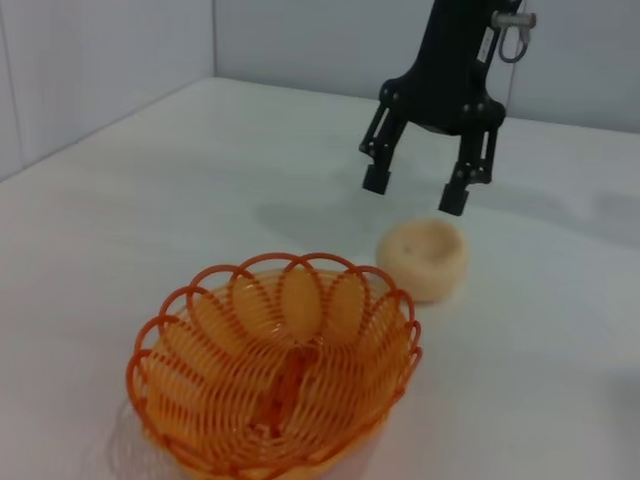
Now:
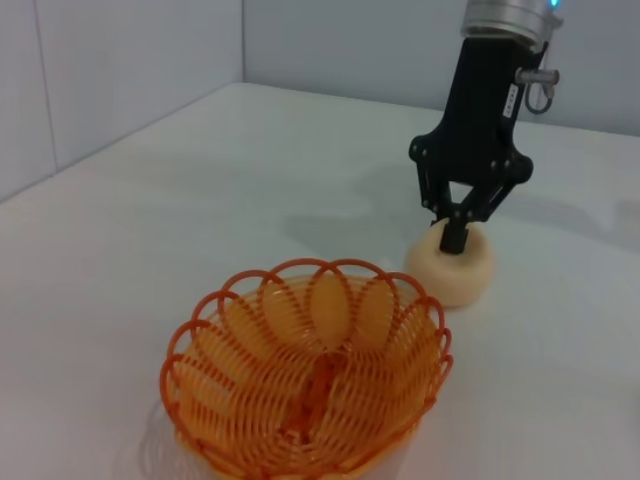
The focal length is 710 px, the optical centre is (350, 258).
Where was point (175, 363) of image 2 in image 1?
[143, 359]
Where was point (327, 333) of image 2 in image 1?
[298, 327]
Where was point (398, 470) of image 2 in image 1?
[369, 462]
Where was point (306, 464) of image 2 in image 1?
[276, 457]
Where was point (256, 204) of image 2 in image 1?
[228, 200]
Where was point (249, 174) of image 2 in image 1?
[221, 169]
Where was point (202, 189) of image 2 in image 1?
[173, 185]
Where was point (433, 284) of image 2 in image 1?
[405, 277]
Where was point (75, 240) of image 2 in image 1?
[43, 236]
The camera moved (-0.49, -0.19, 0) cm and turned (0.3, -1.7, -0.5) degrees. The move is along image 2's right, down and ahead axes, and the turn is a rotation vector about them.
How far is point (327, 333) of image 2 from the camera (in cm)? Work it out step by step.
In image 1: (298, 327)
Lens distortion: small
With the camera's turn undone = (298, 327) rotated by (-0.3, 1.7, 0.5) degrees = (319, 330)
Parallax in x = 319 − 327 = -8 px, too small to triangulate
Depth by eye ≈ 39.8 cm
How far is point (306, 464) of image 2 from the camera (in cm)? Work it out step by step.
In image 1: (276, 457)
Lens distortion: small
With the camera's turn undone = (276, 457) rotated by (-0.3, 1.7, 0.5) degrees = (295, 460)
Parallax in x = 295 − 306 = -11 px
Pixels from centre = 295 − 350 = -55 px
Depth = (focal length × move right − pixels from centre × move ahead) / parallax = (710 × (-0.49) − (-55) × 0) / (-11) = (-347.9 − 0) / (-11) = -347.9 / (-11) = 31.6 cm
